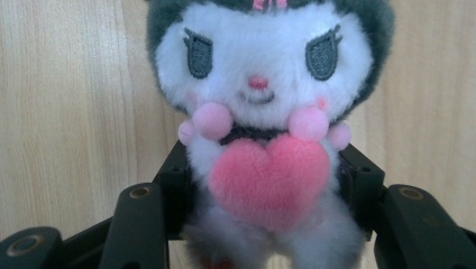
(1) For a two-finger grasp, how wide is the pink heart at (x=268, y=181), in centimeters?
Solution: Best guess: 2.9 cm.
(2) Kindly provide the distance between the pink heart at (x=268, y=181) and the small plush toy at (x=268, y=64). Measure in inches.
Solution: They're about 1.2 in apart.
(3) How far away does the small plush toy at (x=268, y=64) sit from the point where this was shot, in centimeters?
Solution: Roughly 6.4 cm.
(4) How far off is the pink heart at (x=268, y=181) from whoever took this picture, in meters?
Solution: The depth is 0.065 m.
